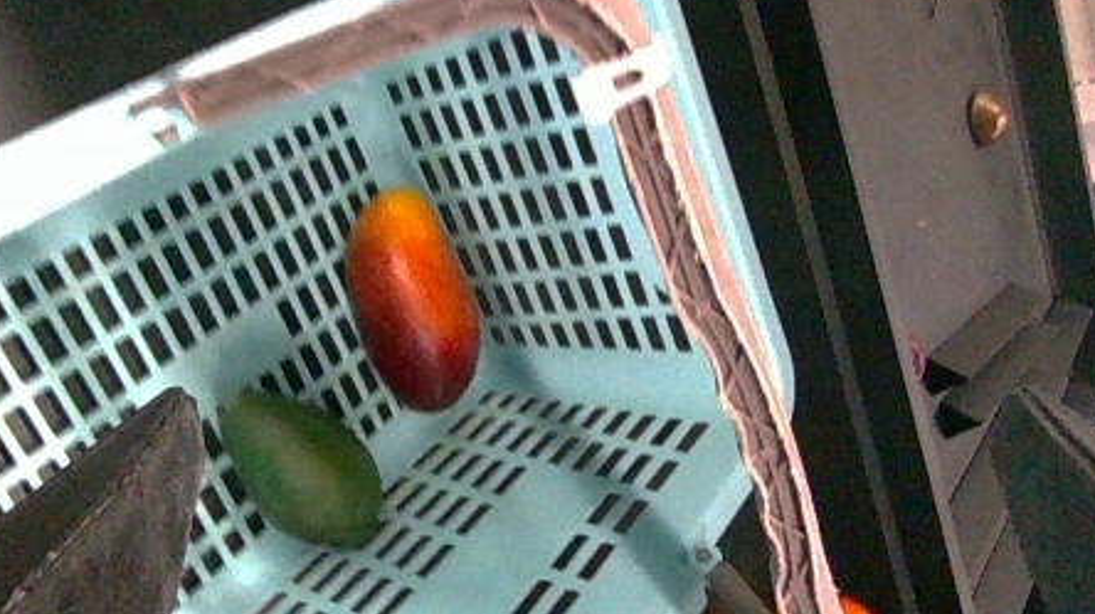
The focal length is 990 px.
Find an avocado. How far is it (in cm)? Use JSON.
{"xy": [302, 467], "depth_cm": 45.1}
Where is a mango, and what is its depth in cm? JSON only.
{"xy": [410, 297], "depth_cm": 50.2}
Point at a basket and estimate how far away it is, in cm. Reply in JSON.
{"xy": [521, 612], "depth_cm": 42.1}
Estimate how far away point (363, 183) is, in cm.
54.2
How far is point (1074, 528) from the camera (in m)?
0.090
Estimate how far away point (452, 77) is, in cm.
50.9
